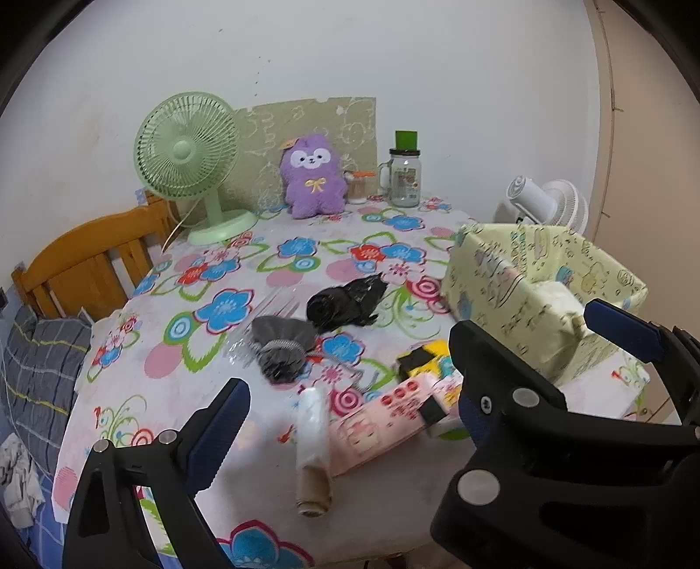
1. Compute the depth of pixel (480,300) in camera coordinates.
22.2 cm
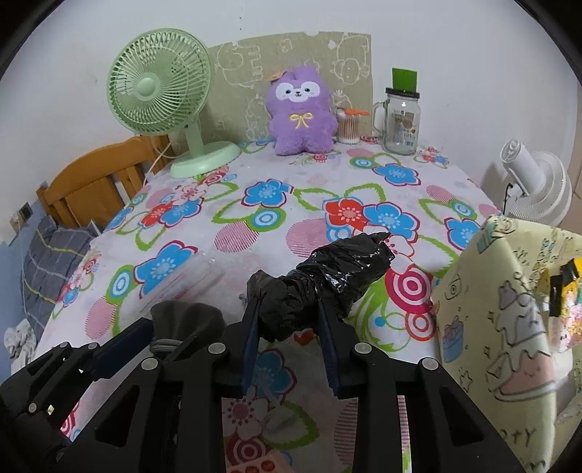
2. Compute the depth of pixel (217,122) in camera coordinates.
50.2 cm
